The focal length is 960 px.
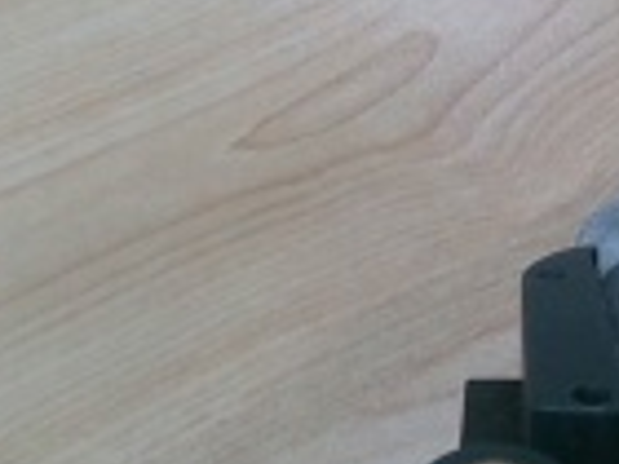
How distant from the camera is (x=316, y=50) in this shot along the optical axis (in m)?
0.160

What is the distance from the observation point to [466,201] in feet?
0.456

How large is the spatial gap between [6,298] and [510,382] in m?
0.079

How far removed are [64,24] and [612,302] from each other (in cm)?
11.2

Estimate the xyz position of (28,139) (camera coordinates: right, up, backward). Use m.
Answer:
(-0.041, 0.014, -0.157)

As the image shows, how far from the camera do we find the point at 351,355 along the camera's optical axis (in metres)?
0.128

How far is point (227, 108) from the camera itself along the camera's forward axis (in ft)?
0.510

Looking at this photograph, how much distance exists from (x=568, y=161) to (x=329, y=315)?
43mm

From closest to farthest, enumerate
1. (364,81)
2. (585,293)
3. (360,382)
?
(585,293) < (360,382) < (364,81)

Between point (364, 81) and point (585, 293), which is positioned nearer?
point (585, 293)

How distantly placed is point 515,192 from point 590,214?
1.2 centimetres

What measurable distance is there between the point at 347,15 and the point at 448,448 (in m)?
0.078

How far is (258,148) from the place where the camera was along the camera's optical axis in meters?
0.150

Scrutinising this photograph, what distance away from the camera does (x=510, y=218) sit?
5.36 inches

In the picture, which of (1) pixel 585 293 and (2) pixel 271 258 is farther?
(2) pixel 271 258

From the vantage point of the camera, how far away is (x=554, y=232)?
0.437 feet

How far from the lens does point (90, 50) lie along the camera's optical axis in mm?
166

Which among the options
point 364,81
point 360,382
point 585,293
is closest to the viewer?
point 585,293

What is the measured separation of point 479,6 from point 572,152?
0.034 m

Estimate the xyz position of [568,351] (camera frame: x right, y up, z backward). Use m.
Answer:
(0.023, -0.010, -0.081)

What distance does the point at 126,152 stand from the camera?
153mm

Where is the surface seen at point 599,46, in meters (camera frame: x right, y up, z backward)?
(0.047, 0.031, -0.152)

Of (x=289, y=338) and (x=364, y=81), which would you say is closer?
(x=289, y=338)
